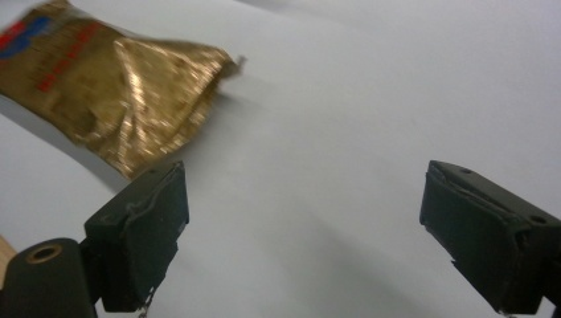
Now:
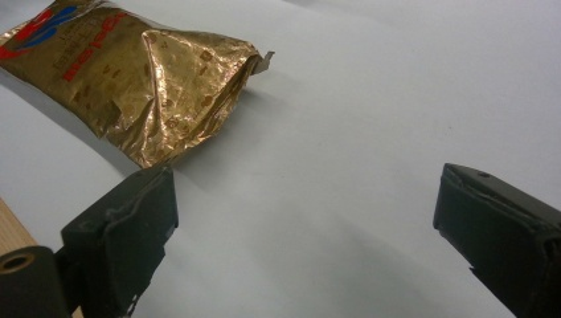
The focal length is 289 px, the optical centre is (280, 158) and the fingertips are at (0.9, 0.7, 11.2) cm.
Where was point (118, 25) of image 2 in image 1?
[93, 36]
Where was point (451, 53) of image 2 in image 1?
[416, 54]
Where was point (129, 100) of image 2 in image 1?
[105, 107]
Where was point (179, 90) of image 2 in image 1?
[155, 97]
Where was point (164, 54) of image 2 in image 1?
[140, 63]
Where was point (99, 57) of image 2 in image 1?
[75, 67]
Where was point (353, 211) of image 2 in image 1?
[332, 207]
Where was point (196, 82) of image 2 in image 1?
[172, 89]
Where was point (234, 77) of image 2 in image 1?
[209, 83]
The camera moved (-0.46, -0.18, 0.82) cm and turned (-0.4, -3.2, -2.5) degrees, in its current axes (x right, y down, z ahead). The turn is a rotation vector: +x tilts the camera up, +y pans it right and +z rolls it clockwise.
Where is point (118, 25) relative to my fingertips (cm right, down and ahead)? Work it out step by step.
Match in image 1: (93, 36)
Lens distortion: small
With the camera's turn undone = (93, 36) rotated by (0.4, 3.2, 2.5) degrees = (120, 30)
Disparity in y = 30 - 25 = 5 px, too small to triangulate
Depth ≈ 15.7 cm
Right of the camera = (x - centre x) × depth / focal length = (118 - 280) × 15.7 / 289 = -8.8 cm
Down from the camera = (y - centre y) × depth / focal length = (25 - 158) × 15.7 / 289 = -7.2 cm
From the fingertips = (right, down, depth) - fingertips = (-8.8, -7.2, 15.7) - (0.9, 0.7, 11.2) = (-9.7, -7.9, 4.5) cm
If I closed now, would that point be between the fingertips? no
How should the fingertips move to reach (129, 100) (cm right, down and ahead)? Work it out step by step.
Match in image 1: (105, 107)
Lens distortion: small
With the camera's turn undone = (105, 107) rotated by (0.4, 3.2, 2.5) degrees = (128, 100)
Disparity in x = 128 - 129 = -1 px, too small to triangulate
Depth ≈ 13.8 cm
Right of the camera = (x - centre x) × depth / focal length = (129 - 280) × 13.8 / 289 = -7.2 cm
Down from the camera = (y - centre y) × depth / focal length = (100 - 158) × 13.8 / 289 = -2.8 cm
From the fingertips = (right, down, depth) - fingertips = (-7.2, -2.8, 13.8) - (0.9, 0.7, 11.2) = (-8.1, -3.5, 2.6) cm
If I closed now, would that point be between the fingertips? no
